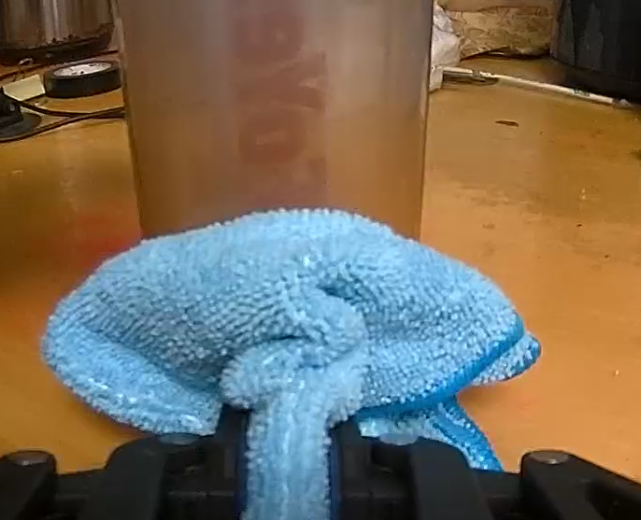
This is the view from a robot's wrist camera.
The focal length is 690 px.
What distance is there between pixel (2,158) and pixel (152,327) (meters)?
I get 0.360 meters.
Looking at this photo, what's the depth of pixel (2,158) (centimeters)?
43.0 centimeters.
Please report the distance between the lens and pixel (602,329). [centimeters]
The camera is 23.9 centimeters from pixel (602,329).
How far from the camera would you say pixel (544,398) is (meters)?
Its depth is about 0.205 meters.
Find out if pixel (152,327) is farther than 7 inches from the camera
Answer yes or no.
no
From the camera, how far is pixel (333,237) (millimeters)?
It's roughly 129 millimeters from the lens.
